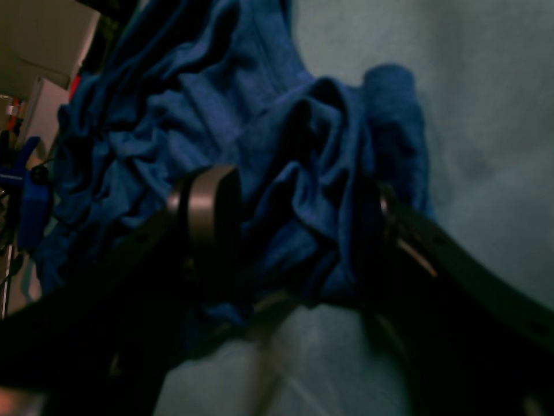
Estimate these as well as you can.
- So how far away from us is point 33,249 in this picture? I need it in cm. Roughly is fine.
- 58 cm
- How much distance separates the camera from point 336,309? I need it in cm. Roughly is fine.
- 13 cm
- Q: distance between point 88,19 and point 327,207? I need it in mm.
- 626 mm
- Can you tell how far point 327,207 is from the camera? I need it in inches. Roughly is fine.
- 4 in
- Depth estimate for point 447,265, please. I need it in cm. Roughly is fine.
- 7 cm
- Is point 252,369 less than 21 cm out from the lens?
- yep
